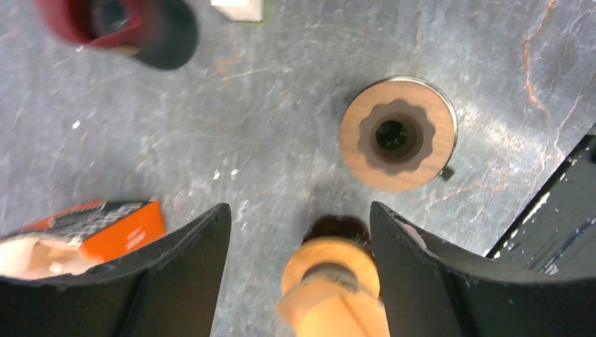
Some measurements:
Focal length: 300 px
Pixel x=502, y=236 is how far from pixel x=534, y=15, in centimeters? 25.3cm
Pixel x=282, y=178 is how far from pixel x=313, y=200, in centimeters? 4.9cm
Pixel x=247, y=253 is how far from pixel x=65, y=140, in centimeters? 29.3cm
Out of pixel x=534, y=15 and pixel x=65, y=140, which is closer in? pixel x=534, y=15
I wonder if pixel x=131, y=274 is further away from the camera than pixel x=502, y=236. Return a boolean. false
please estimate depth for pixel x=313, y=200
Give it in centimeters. 39.1cm
